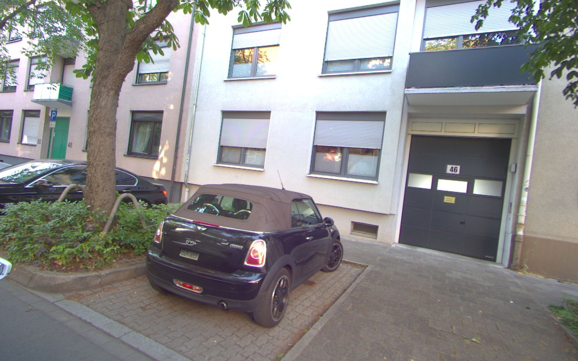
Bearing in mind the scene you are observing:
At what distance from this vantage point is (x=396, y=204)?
808 cm

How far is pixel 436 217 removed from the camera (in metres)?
8.18

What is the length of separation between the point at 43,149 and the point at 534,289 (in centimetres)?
2149

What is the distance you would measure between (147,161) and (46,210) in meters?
8.76

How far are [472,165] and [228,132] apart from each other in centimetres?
773

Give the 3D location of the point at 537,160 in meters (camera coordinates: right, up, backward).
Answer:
(5.62, 0.61, -6.74)

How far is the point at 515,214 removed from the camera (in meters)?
6.89

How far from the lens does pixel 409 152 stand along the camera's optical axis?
27.7ft

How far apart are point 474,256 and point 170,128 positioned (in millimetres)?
11162

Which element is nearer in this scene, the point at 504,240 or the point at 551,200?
the point at 551,200

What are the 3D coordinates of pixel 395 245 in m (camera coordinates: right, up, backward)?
(2.83, -1.49, -8.02)

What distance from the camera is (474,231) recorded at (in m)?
7.77

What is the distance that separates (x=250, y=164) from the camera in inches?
405

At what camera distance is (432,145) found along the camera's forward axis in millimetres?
8273

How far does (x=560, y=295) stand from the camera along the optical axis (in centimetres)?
531

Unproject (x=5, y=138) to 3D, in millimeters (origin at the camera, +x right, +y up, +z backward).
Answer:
(-18031, 3079, -18837)

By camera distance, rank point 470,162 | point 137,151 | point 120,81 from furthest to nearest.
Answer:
point 137,151 > point 470,162 > point 120,81

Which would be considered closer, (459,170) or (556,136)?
(556,136)

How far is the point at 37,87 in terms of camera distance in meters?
15.6

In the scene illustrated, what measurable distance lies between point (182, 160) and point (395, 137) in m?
7.82

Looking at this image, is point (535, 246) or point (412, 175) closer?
point (535, 246)

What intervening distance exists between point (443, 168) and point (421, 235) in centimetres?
189

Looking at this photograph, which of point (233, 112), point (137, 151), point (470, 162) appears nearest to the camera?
point (470, 162)
